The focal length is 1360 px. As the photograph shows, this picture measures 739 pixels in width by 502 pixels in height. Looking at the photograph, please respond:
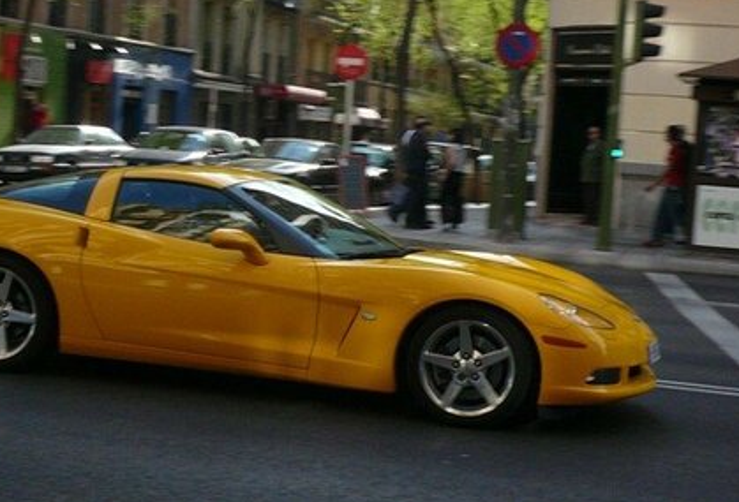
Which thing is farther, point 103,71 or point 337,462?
point 103,71

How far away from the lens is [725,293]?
16.1 meters

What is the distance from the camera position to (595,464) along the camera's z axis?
6575 millimetres

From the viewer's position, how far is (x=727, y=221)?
65.1 feet

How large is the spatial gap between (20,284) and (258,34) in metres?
51.8

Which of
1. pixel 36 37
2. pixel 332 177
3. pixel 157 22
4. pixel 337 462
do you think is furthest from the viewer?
pixel 157 22

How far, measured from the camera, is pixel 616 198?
24181 mm

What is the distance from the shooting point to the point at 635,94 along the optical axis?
24.4m

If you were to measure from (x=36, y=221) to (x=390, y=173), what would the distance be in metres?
23.7

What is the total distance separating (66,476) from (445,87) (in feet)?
240

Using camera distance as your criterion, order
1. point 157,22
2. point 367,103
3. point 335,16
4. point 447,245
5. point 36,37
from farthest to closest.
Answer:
point 367,103 > point 335,16 > point 157,22 > point 36,37 > point 447,245

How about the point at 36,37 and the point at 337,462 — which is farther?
the point at 36,37

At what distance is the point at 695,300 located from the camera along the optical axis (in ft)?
49.2

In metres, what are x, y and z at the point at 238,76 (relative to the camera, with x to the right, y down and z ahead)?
(-5.33, -7.13, 55.67)

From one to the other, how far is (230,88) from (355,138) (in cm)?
1653

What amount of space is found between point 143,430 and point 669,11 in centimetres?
1941

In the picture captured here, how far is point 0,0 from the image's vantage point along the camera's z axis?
38.5 m

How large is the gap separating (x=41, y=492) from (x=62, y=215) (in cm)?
258

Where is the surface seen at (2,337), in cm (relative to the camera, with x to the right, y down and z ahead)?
(-211, 50, 783)

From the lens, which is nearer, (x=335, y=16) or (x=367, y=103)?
(x=335, y=16)

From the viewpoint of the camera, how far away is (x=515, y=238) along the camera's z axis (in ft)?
68.3

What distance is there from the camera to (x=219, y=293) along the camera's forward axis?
7.35 m

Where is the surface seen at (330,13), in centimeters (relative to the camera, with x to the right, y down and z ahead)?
(-180, -1107, 6339)
